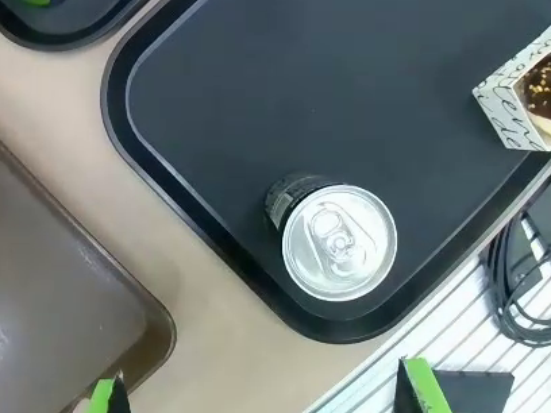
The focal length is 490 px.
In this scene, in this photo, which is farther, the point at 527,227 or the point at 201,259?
the point at 527,227

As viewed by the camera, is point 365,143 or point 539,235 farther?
point 539,235

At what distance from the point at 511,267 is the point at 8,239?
49.2 centimetres

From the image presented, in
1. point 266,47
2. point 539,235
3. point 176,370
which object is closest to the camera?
point 266,47

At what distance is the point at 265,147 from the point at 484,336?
0.381 meters

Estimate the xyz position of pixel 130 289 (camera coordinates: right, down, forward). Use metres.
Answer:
(-0.099, 0.057, 0.322)

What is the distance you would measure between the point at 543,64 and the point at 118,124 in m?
0.292

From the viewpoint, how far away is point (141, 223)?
319 mm

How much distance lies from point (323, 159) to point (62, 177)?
0.577ft

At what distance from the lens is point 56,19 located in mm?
290

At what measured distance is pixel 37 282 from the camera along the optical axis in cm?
31.3

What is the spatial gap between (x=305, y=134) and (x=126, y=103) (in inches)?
4.70

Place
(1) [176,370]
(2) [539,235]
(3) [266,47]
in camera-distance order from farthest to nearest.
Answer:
(2) [539,235], (1) [176,370], (3) [266,47]

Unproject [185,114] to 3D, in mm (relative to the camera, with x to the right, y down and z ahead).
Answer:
(-57, -60, 310)

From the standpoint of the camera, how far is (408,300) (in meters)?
0.342

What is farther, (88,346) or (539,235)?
(539,235)

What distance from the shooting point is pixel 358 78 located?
0.320 meters

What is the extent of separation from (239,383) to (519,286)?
34.7 centimetres

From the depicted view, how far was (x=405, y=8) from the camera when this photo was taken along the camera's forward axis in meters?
0.316

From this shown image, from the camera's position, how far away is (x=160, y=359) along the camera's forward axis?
1.017 ft

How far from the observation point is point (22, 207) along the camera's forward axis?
0.304 m

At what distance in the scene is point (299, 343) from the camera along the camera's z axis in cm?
34.6

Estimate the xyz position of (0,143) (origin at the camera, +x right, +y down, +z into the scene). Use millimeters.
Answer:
(-184, -45, 293)
